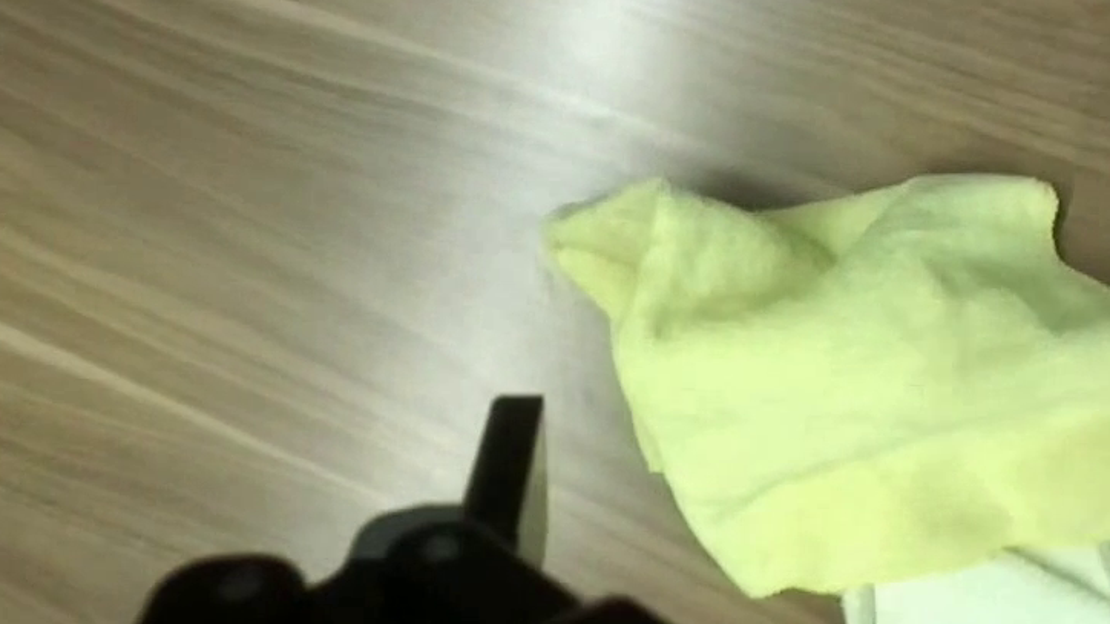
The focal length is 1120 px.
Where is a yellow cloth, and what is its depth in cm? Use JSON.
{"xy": [896, 380], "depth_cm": 32.2}
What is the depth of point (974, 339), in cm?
32.2
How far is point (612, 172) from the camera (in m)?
0.421
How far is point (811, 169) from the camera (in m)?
0.404
